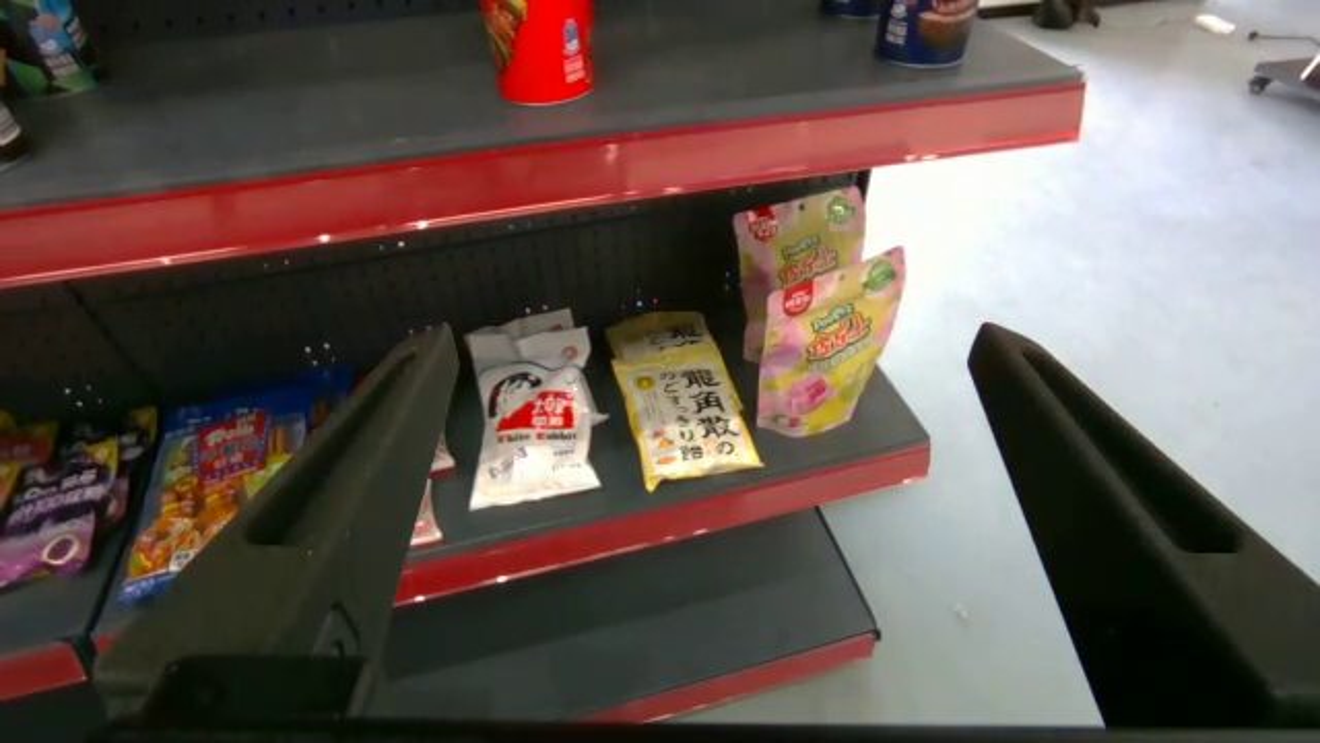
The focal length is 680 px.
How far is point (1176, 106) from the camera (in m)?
2.814
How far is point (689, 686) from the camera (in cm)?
103.2
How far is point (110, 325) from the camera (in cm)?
75.4
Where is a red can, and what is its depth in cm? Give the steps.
Position in the image: (533, 75)
Opposite edges: (493, 52), (588, 52)
Apparent size = 588 − 493 = 95 px
Actual size ≈ 6.0 cm
Distance from the camera = focal length × actual size ÷ apparent size = 680 × 6.0 ÷ 95 = 42.9 cm
